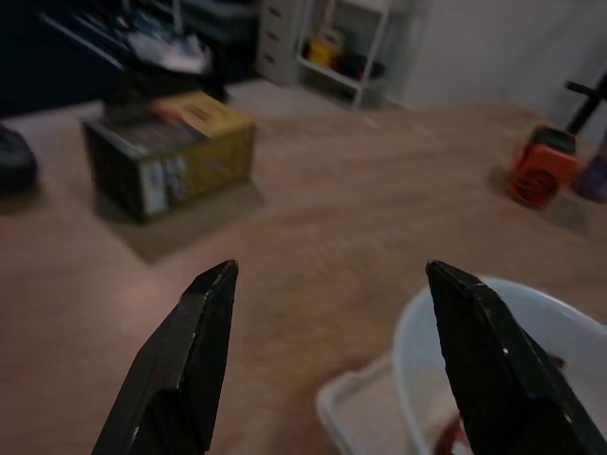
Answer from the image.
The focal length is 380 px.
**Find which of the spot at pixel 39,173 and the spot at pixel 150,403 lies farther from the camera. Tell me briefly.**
That would be the spot at pixel 39,173.

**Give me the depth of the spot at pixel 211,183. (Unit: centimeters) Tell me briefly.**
I'd say 36.8 cm.

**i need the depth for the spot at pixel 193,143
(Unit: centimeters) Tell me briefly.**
Approximately 32.4 cm.

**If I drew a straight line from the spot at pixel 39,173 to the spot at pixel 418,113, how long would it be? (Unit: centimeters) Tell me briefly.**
I get 59.6 cm.

